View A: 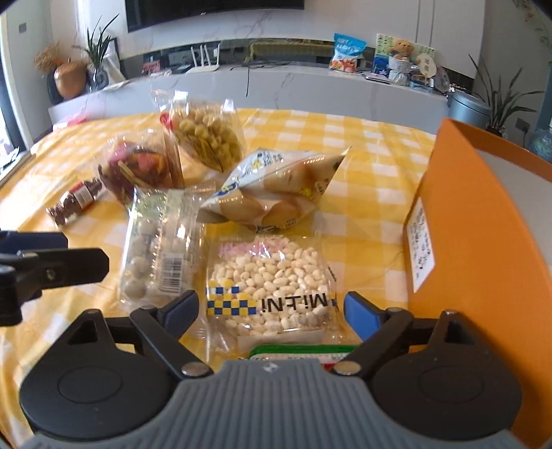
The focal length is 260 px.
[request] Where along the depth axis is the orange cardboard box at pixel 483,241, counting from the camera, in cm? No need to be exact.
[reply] 8 cm.
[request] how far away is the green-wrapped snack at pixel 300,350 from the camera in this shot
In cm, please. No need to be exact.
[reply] 13 cm.
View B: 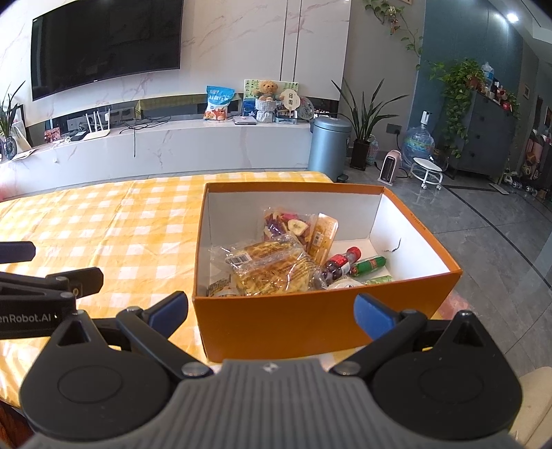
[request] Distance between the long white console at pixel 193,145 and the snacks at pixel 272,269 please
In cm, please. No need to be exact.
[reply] 145 cm.
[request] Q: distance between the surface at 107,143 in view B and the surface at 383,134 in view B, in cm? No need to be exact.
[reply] 216 cm.
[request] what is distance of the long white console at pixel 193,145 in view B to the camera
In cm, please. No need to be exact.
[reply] 151 cm.
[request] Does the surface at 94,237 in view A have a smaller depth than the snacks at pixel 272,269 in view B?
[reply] Yes.
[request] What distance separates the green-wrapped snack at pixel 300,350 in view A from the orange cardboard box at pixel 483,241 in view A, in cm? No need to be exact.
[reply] 11 cm.
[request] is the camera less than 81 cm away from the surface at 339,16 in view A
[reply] No.
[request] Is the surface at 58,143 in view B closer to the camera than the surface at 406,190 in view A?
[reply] No.
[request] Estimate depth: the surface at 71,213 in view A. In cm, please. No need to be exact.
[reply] 23 cm.
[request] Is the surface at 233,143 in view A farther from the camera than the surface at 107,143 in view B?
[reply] No.
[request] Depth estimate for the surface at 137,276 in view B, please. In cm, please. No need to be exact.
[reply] 35 cm.
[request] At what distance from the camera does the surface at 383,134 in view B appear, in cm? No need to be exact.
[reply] 200 cm.
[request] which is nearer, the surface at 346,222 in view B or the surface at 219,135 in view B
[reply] The surface at 346,222 in view B.
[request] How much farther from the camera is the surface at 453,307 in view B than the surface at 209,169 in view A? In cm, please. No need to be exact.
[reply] 25 cm.
